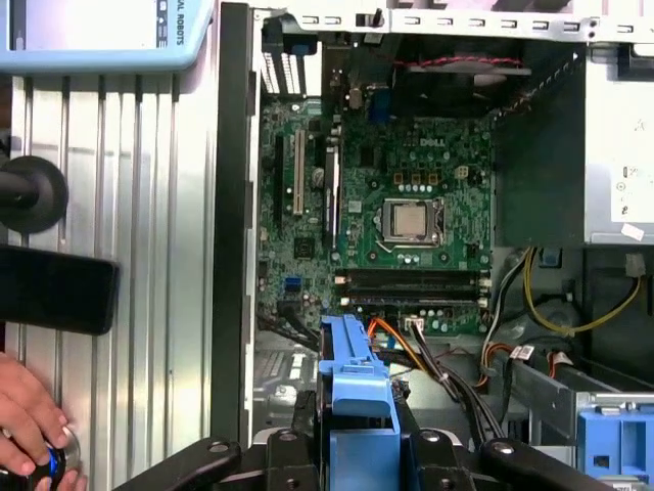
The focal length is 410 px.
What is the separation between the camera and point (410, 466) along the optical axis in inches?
4.19

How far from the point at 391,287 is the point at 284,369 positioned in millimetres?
138

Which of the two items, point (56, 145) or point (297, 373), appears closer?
point (297, 373)

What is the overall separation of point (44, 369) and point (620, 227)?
556 mm

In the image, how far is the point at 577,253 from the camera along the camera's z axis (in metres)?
0.437

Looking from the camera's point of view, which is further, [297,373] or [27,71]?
[27,71]

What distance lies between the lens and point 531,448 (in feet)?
0.346

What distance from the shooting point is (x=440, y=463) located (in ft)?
0.317

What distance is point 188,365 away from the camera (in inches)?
17.24

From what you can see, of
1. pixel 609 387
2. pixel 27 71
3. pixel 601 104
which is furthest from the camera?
pixel 27 71

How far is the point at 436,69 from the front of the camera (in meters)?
0.281

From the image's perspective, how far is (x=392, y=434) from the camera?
0.115m

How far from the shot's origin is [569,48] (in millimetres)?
292

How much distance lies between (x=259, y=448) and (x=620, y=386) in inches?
13.00

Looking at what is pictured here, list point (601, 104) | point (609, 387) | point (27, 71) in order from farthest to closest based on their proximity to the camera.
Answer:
point (27, 71), point (609, 387), point (601, 104)

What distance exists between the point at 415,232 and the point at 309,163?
13.2cm

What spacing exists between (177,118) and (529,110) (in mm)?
357

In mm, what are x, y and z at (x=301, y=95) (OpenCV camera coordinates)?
(-24, -161, 419)

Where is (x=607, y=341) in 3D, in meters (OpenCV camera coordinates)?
(0.279, 0.089, 0.397)

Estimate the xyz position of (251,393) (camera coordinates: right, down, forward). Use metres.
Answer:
(-0.050, 0.096, 0.272)

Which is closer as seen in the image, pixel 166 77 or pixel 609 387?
pixel 609 387

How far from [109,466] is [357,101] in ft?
1.534

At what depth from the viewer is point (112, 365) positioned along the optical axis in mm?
438
